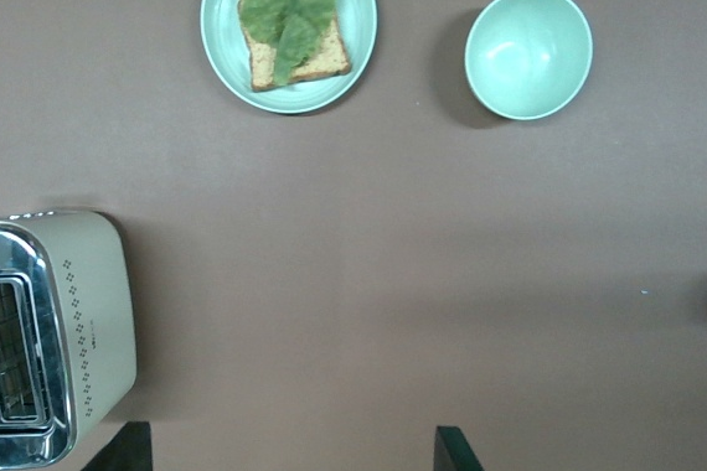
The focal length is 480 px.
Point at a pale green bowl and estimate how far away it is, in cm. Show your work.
Position in the image: (531, 41)
Edge pixels: (465, 53), (592, 53)
Size in the image = 592 − 465 = 127 px
True size ≈ 13.2 cm
Depth = focal length × true size ÷ size in the image = 480 × 13.2 ÷ 127 = 49.9 cm
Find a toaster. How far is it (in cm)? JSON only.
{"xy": [40, 284], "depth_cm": 44.2}
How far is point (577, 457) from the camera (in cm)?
65.7
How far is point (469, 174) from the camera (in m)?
0.590
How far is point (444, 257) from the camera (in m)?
0.610
